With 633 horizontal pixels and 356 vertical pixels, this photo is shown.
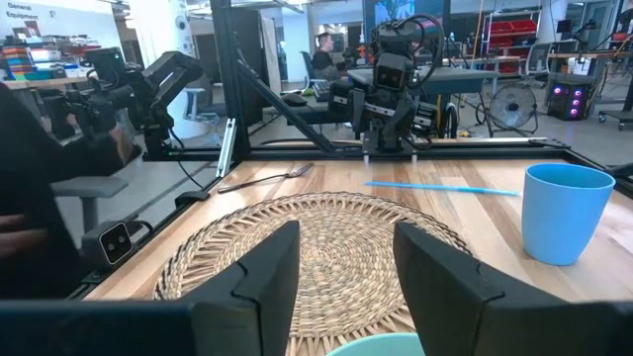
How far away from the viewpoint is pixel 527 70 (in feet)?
14.28

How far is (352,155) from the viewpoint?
0.79m

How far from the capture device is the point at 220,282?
6.5 centimetres

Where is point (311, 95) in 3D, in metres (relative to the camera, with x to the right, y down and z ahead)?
(-0.037, -0.365, 1.402)

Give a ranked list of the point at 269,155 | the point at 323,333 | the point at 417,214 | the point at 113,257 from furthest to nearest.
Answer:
the point at 269,155
the point at 417,214
the point at 113,257
the point at 323,333

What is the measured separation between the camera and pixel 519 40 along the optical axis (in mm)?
4337

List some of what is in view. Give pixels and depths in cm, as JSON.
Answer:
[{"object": "thin blue straw", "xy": [442, 188], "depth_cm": 59.5}]

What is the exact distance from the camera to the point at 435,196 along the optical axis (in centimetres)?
56.5

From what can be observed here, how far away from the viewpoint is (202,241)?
1.401 feet

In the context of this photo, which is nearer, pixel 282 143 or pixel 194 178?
pixel 194 178

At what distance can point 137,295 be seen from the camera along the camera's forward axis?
1.174 feet

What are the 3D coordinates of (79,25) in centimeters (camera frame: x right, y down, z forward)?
(-286.8, -183.7, 378.9)

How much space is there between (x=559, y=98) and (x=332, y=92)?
493.5 cm

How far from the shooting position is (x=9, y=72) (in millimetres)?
3122

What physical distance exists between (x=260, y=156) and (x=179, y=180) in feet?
0.68

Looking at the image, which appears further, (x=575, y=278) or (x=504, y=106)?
(x=504, y=106)

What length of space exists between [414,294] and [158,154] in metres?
0.92

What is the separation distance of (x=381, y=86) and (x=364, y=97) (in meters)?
0.03
